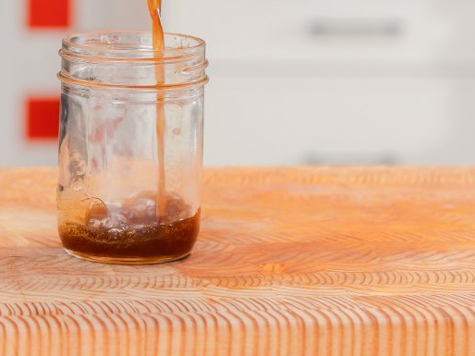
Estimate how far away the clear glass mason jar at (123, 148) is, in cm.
223.1
